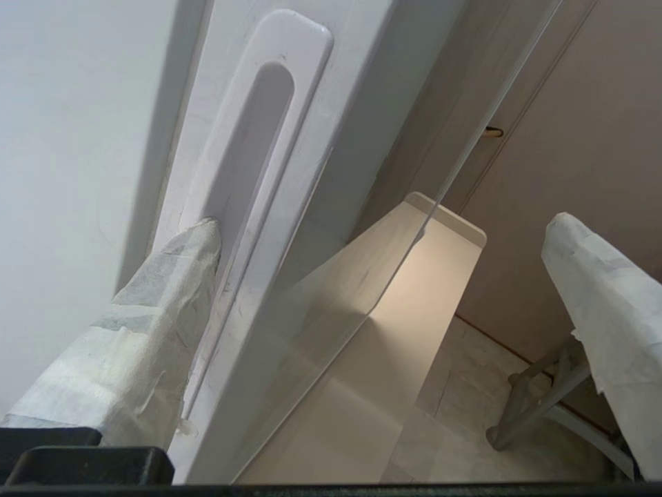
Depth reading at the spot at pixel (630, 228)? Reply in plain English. It's 1.52 metres away.
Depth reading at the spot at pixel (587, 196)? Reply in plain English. It's 1.55 metres away.
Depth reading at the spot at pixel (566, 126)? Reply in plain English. It's 1.50 metres away.
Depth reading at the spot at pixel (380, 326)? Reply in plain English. It's 0.53 metres away.
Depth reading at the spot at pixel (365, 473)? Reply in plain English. It's 0.36 metres away.
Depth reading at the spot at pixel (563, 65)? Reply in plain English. It's 1.44 metres away.
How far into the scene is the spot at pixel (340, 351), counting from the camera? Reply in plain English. About 0.45 metres from the camera.
